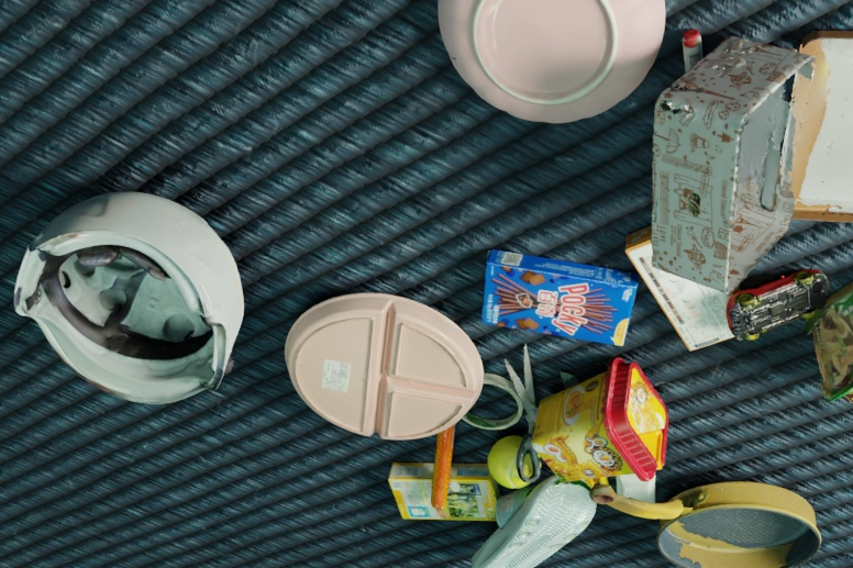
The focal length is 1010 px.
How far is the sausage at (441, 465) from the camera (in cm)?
126.2
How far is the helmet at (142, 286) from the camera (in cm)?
106.8
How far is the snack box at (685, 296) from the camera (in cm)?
101.7
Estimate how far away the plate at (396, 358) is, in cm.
114.9
